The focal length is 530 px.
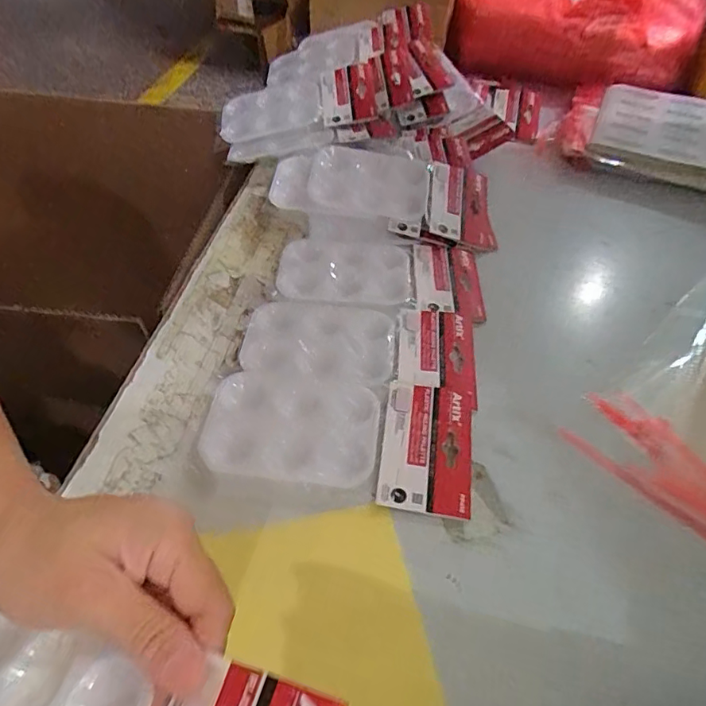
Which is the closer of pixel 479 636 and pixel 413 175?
pixel 479 636

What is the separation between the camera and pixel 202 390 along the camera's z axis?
411 mm

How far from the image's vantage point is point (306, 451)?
1.229 ft

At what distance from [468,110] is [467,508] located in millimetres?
502

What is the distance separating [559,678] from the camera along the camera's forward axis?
0.291 metres

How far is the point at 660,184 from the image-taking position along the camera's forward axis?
61.3cm

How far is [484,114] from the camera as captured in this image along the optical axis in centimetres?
66.4

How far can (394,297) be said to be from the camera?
18.96 inches

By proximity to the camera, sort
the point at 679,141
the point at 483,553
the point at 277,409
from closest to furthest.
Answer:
the point at 483,553, the point at 277,409, the point at 679,141

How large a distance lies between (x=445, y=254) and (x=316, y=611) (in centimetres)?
34.8

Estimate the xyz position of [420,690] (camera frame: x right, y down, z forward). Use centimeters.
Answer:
(3.7, 18.6, 29.0)

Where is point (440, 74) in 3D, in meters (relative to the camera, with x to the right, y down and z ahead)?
(0.109, -0.347, 0.655)

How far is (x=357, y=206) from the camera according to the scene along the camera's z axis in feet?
1.755

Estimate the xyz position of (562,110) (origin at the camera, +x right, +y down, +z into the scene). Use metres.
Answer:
(0.292, -0.338, 0.733)

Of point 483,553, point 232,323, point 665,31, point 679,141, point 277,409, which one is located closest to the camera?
point 483,553

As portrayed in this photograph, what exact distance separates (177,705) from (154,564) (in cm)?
4.9

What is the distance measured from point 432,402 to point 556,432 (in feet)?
0.313

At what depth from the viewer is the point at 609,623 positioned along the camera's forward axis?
0.309m

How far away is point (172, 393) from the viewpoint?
0.412 meters

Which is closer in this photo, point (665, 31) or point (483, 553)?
point (483, 553)

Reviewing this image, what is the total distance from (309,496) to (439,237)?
0.984ft

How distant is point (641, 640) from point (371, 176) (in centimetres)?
44.4

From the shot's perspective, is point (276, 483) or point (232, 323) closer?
point (276, 483)
